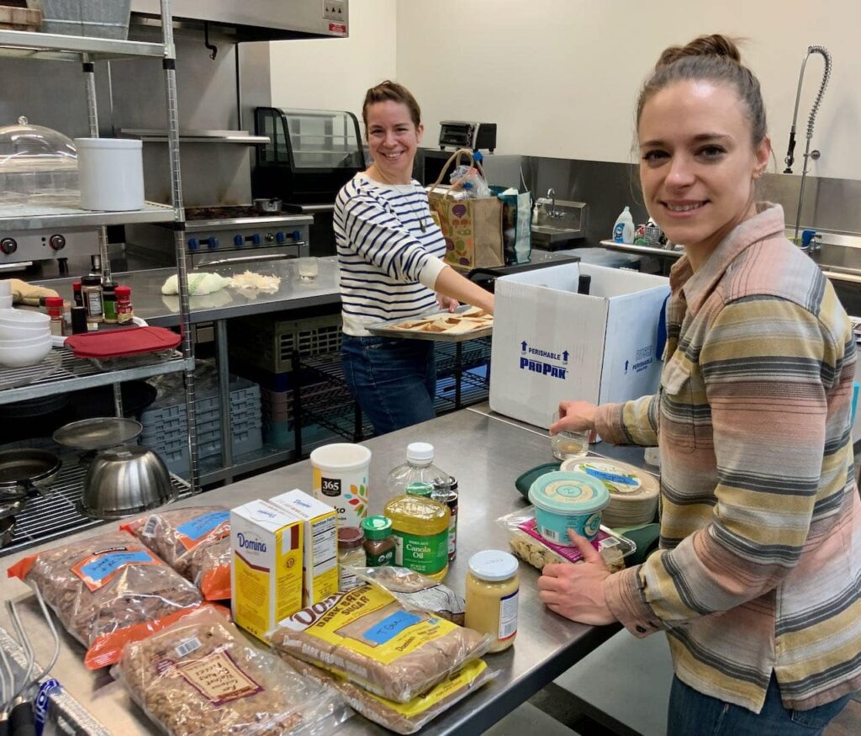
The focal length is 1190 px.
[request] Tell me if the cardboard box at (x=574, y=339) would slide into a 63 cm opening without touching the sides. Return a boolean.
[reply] true
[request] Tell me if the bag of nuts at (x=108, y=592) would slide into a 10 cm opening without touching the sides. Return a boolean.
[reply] false
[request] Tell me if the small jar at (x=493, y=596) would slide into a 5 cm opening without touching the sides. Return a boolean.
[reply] false
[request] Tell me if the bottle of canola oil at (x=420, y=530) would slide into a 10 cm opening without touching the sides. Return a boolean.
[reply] true
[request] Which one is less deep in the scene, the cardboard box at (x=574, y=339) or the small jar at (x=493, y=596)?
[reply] the small jar
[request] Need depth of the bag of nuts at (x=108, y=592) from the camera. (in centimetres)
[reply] 172 cm
